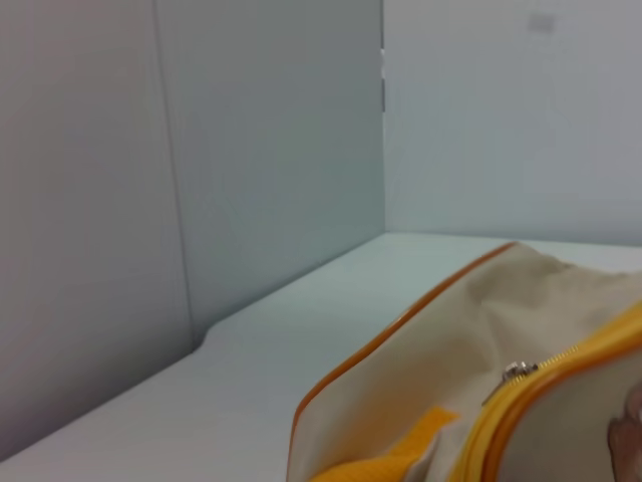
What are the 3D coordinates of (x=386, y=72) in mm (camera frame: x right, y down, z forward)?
(104, -246, 884)

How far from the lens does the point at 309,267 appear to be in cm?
76.4

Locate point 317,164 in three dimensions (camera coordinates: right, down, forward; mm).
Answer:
(4, -99, 761)

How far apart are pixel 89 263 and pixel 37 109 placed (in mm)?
119

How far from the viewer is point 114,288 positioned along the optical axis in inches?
19.48

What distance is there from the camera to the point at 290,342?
54.5 cm

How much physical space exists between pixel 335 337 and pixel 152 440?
0.194 m

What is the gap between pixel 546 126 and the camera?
0.805 metres

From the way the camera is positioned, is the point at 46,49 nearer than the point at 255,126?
Yes

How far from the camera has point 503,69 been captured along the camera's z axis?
31.98 inches

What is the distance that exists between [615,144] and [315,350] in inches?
19.66

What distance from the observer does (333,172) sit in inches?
31.46

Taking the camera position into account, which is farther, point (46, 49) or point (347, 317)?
point (347, 317)

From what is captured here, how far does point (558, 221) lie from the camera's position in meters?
0.826

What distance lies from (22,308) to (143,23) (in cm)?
24.1

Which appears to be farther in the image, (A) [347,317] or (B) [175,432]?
(A) [347,317]

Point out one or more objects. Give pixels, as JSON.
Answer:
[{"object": "bag", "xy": [441, 342]}]

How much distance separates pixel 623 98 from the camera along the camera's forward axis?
0.756m
